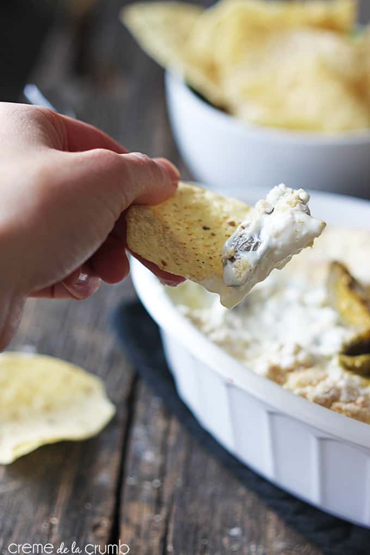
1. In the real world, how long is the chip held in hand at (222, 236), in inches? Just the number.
3.0
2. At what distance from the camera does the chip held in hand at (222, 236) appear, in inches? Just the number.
16.1
